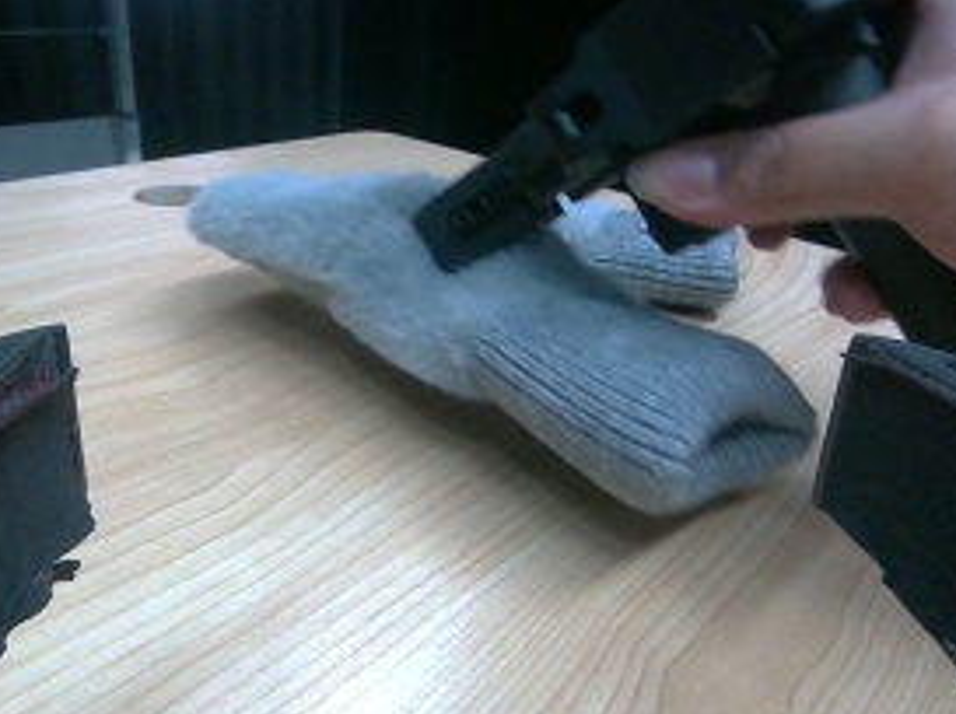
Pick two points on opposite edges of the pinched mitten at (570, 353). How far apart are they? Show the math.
Actual size ≈ 19.1 cm
Opposite edges: (270, 175), (773, 473)
Size in the image = sqrt((773 - 270)^2 + (473 - 175)^2) = 585 px
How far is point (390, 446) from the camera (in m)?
0.24
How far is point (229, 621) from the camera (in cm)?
17.0
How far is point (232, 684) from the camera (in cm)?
15.5
